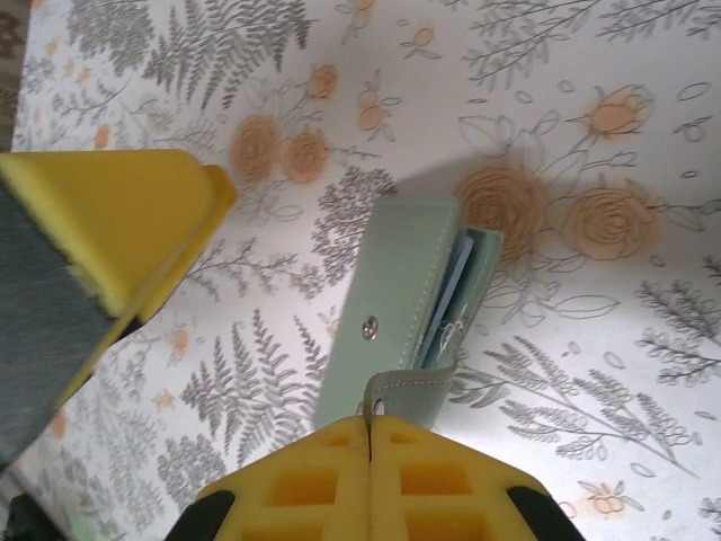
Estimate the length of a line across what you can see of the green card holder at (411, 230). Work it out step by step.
Real span ≈ 4.9 cm
Opposite edges: (346, 301), (465, 335)
Span in pixels = √((465 − 346)² + (335 − 301)²) = 124 px
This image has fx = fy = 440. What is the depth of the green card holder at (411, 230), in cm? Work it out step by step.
Distance from the camera = focal length × real span / span in pixels = 440 × 4.9 / 124 = 17.4 cm
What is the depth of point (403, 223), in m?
0.16
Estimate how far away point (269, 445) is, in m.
0.24
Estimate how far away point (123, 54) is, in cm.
33.6
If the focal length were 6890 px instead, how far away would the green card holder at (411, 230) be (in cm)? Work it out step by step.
Distance from the camera = focal length × real span / span in pixels = 6890 × 4.9 / 124 = 272.3 cm
